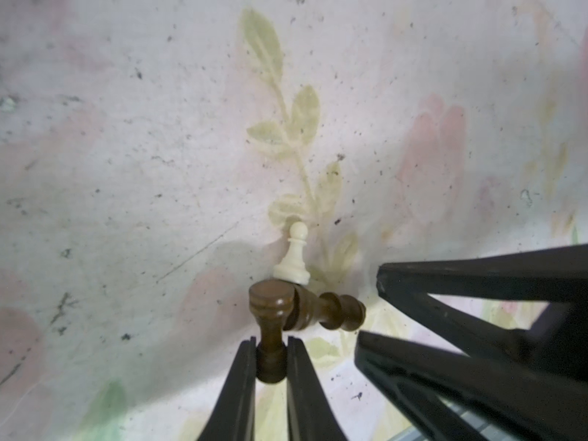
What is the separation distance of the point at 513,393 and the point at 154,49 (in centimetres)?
13.8

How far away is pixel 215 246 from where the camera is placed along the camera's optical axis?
9.9cm

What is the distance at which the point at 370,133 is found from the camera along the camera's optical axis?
4.88 inches

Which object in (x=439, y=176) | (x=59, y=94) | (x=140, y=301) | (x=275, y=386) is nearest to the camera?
(x=59, y=94)

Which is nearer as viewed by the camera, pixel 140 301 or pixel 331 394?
pixel 140 301

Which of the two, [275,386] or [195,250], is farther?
[275,386]

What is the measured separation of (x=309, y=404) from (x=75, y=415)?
3.56 inches

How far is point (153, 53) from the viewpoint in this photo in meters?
0.08

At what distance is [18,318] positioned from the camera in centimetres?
7.3

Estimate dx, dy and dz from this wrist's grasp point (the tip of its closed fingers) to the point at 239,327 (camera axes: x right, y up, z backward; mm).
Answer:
(-16, 4, -14)

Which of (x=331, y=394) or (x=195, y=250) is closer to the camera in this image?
(x=195, y=250)

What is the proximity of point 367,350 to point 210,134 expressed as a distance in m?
0.09

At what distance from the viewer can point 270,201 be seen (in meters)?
0.11

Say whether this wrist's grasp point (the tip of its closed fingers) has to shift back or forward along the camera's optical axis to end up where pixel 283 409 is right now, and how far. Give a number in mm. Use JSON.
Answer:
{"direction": "forward", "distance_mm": 33}

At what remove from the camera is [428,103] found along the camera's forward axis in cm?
13.7

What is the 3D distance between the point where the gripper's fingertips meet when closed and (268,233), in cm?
4.5

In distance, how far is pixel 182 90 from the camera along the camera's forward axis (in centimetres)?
8.4

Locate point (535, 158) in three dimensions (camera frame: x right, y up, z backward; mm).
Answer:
(171, 41, -192)

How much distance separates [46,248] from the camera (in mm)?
74

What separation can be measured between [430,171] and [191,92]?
0.427 ft

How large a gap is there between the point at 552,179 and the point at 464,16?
0.14 meters

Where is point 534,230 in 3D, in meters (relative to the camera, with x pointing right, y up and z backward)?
(0.183, -0.007, -0.208)

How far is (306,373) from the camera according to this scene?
0.08 m

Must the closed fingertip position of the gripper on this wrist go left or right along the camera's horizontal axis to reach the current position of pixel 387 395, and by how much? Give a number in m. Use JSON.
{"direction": "right", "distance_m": 0.042}

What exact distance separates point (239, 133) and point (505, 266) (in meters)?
0.11

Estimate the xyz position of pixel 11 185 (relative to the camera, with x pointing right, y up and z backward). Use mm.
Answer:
(-86, 10, -67)

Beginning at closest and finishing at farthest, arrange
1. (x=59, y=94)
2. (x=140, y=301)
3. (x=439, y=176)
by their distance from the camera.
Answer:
(x=59, y=94) → (x=140, y=301) → (x=439, y=176)
